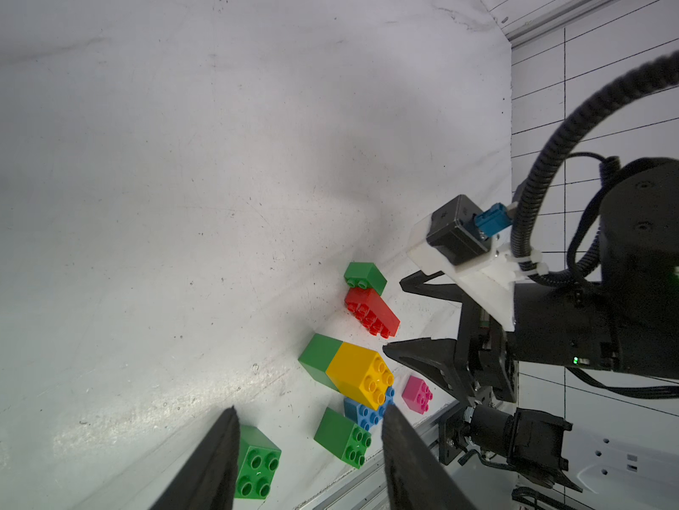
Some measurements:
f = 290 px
To give the small green studded cube at pixel <258, 461> more sideways clearance from the attached green cube at pixel <363, 275>, which way should the small green studded cube at pixel <258, 461> be slid in the image, right or left? left
Measuring each object's horizontal distance from the right edge of the image, which is farther, the attached green cube at pixel <363, 275> or the small green studded cube at pixel <258, 461>? the small green studded cube
For which would a laser rangefinder at the camera measure a longer light flight time: the small green studded cube at pixel <258, 461> or the attached green cube at pixel <363, 275>? the attached green cube
Would it be incorrect to say the small green studded cube at pixel <258, 461> sits farther from the lens than the attached green cube at pixel <363, 275>? yes
